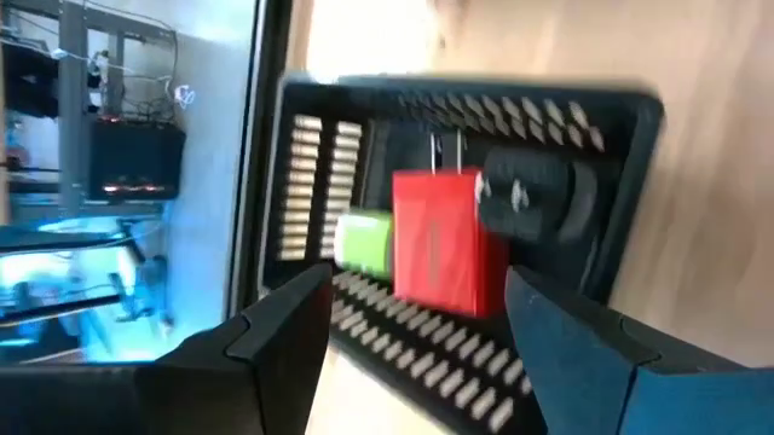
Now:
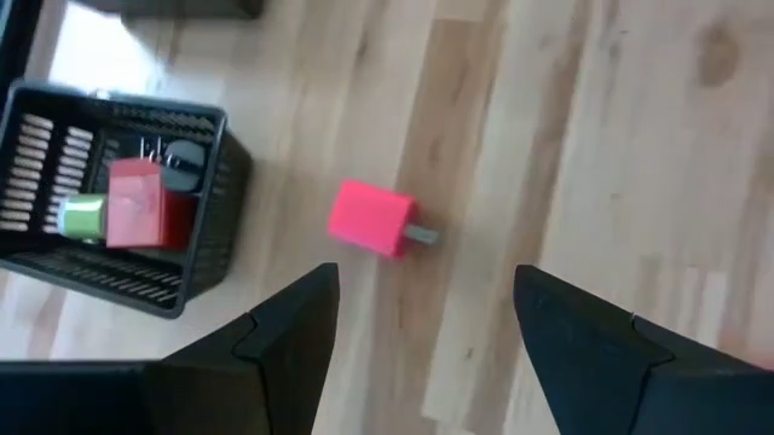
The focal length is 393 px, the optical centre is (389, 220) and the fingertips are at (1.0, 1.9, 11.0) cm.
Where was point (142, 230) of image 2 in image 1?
[447, 282]
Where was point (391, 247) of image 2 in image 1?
out of view
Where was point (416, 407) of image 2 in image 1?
out of view
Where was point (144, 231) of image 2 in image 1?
[451, 285]
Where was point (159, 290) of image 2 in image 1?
[477, 392]
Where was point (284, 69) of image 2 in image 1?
out of view
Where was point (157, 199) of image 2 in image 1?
[470, 242]
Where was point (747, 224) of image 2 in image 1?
out of view
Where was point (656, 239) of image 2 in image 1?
out of view
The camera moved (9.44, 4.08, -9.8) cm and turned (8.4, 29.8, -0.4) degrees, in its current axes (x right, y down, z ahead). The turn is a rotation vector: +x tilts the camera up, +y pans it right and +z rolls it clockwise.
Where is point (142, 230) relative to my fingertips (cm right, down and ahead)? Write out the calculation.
Match in image 1: (447, 282)
Lens distortion: small
Corrected for the turn = (447, 282) rotated by (-8.4, -29.8, 0.4) degrees = (232, 350)
Parallax in y = 350 - 230 = 120 px
Pixels from centre = 350 - 220 = 130 px
Depth = (focal length * move down - pixels from centre * move ahead) / parallax = (393 * 4.08 - 130 * (-9.8)) / 120 = (1603.44 - (-1274)) / 120 = 2877.44 / 120 = 24.0 cm
Right of the camera ≈ -15.3 cm
Down from the camera ≈ 0.6 cm
Offset = (right, down, depth) - fingertips = (-15.3, 0.6, 24.0) - (1.0, 1.9, 11.0) = (-16.3, -1.3, 13.0) cm
Between the fingers? no
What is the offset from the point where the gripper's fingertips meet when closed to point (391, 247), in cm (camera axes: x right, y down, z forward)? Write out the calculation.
Match in image 1: out of view, so can't triangulate
Estimated depth ≈ 19.9 cm
Right of the camera = (x - centre x) * depth / focal length = (391 - 389) * 19.9 / 393 = 0.1 cm
Down from the camera = (y - centre y) * depth / focal length = (247 - 220) * 19.9 / 393 = 1.4 cm
Offset = (right, down, depth) - fingertips = (0.1, 1.4, 19.9) - (1.0, 1.9, 11.0) = (-0.9, -0.5, 8.9) cm
Between the fingers? no
